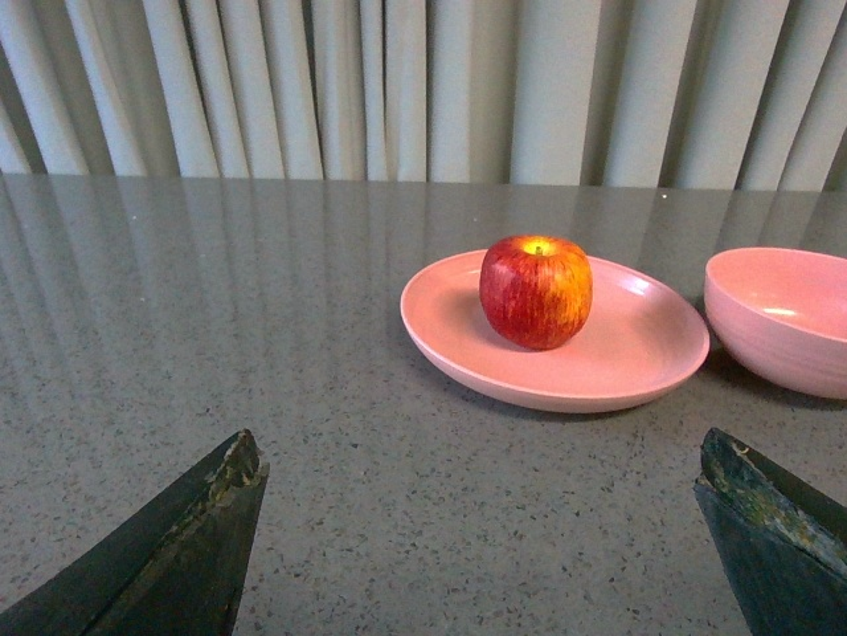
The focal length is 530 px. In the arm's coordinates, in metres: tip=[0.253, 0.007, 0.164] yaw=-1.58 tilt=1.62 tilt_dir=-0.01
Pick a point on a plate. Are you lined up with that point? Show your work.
Plate: at (622, 359)
Where the gripper would land if lowered vertically: below the image
Offset right in the image ~ 0.121 m
Offset up in the image ~ 0.205 m
Image right, in the arm's axes = (cos(yaw), sin(yaw)) = (cos(-1.58), sin(-1.58)) = (-0.009, -1.000)
Image up, in the arm's axes = (-sin(yaw), cos(yaw)) = (1.000, -0.009)
Move = offset right * image right + offset up * image up = 0.121 * (-0.009, -1.000) + 0.205 * (1.000, -0.009) = (0.204, -0.123) m
Target = tip + move = (0.253, 0.007) + (0.204, -0.123) = (0.457, -0.116) m
Distance to move = sqrt(0.204**2 + (-0.123)**2) = 0.238 m
Lined up (within 0.02 m)? 0.238 >= 0.02, so no
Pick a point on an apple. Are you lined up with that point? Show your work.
Apple: at (536, 293)
Where the gripper would land if lowered vertically: below the image
Offset right in the image ~ 0.060 m
Offset up in the image ~ 0.204 m
Image right, in the arm's axes = (cos(yaw), sin(yaw)) = (cos(-1.58), sin(-1.58)) = (-0.009, -1.000)
Image up, in the arm's axes = (-sin(yaw), cos(yaw)) = (1.000, -0.009)
Move = offset right * image right + offset up * image up = 0.060 * (-0.009, -1.000) + 0.204 * (1.000, -0.009) = (0.203, -0.062) m
Target = tip + move = (0.253, 0.007) + (0.203, -0.062) = (0.456, -0.055) m
Distance to move = sqrt(0.203**2 + (-0.062)**2) = 0.212 m
Lined up (within 0.02 m)? 0.212 >= 0.02, so no
